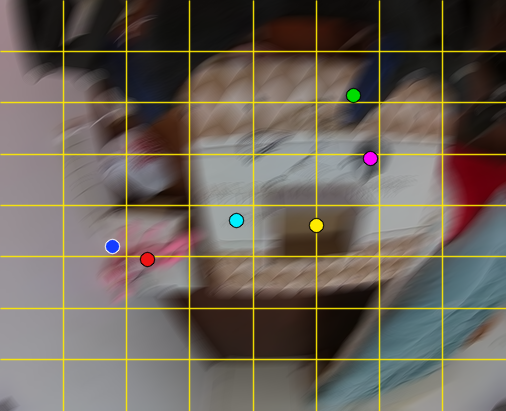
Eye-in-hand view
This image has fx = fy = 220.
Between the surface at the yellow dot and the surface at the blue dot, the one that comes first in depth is the surface at the yellow dot.
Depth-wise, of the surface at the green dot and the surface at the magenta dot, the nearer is the surface at the green dot.
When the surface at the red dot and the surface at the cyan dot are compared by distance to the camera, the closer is the surface at the cyan dot.
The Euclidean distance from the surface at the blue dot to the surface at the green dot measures 973 millimeters.
